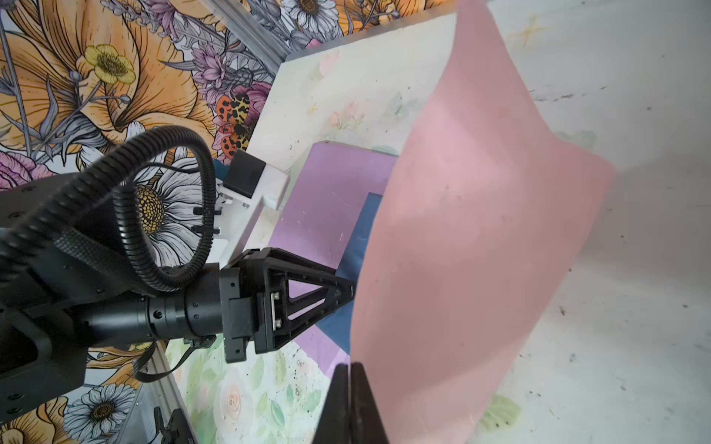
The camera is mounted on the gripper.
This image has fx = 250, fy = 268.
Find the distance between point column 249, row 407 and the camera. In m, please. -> About 0.369 m
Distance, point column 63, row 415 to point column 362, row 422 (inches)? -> About 32.3 in
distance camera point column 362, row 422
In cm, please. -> About 6.5 cm
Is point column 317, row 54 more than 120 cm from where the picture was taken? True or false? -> False
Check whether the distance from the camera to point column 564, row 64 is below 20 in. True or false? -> True
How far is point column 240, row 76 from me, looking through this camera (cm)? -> About 60.4 cm
